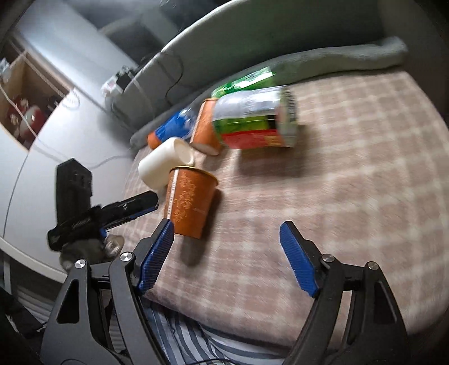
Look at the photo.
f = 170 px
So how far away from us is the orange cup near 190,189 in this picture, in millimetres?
~208 millimeters.

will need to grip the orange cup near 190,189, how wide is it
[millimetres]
~58 millimeters.

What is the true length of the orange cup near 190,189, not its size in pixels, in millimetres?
~84 millimeters.

